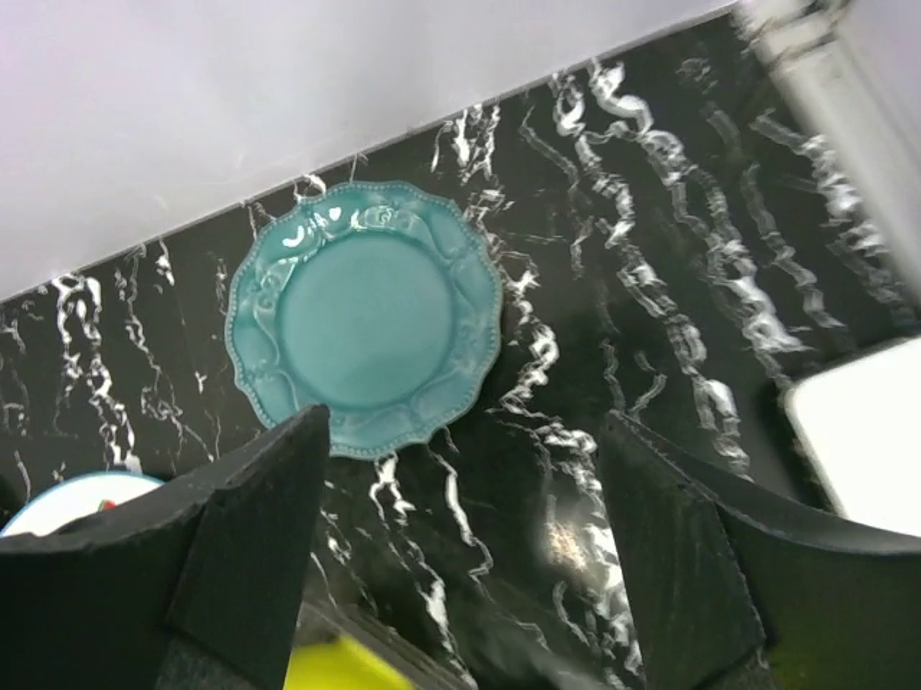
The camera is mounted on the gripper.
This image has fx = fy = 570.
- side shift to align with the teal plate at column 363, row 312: 7.4 centimetres to the left
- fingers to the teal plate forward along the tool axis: 21.3 centimetres
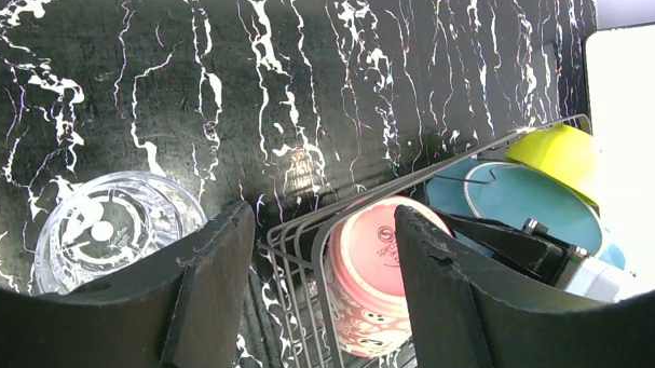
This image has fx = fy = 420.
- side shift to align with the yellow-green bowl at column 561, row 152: 25.2 centimetres to the right
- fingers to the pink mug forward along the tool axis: 2.2 centimetres
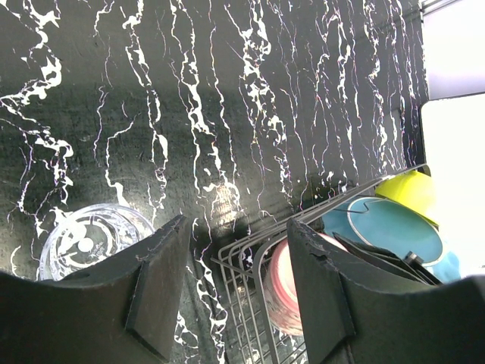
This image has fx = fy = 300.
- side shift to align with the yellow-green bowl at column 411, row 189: 26.1 centimetres to the right
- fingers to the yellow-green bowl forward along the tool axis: 20.9 centimetres
